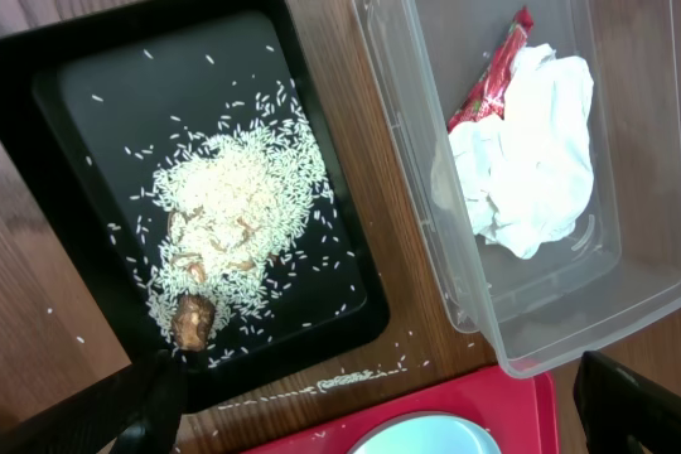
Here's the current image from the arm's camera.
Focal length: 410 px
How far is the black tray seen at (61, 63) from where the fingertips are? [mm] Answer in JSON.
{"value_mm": 304}
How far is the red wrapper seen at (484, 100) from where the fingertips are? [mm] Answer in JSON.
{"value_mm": 269}
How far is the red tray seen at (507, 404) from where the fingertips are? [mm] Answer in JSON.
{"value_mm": 387}
